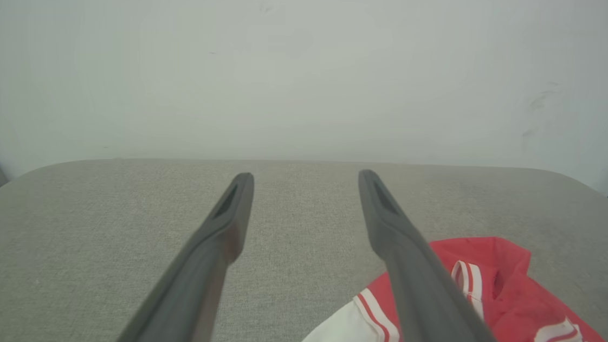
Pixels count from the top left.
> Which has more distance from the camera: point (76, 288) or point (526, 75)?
point (526, 75)
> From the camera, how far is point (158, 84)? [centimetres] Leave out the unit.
58.2
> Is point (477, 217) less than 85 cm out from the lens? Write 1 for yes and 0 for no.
1
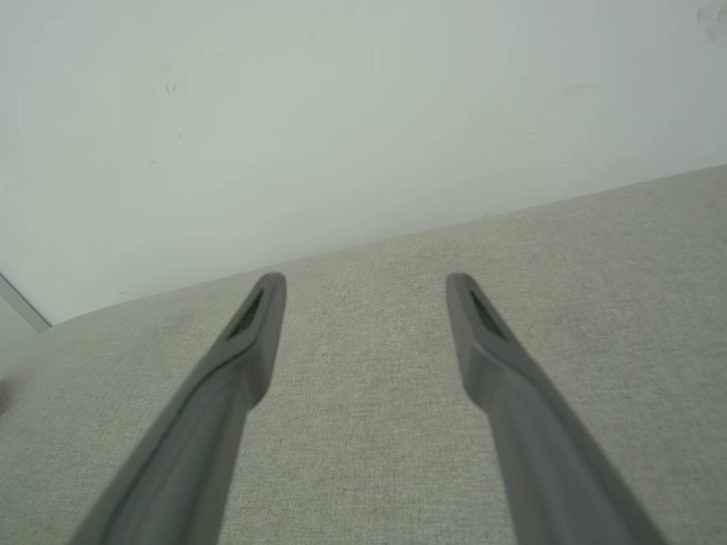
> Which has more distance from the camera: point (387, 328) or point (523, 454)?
point (387, 328)
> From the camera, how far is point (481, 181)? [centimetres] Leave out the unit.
61.3
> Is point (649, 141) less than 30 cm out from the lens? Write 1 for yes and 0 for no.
0
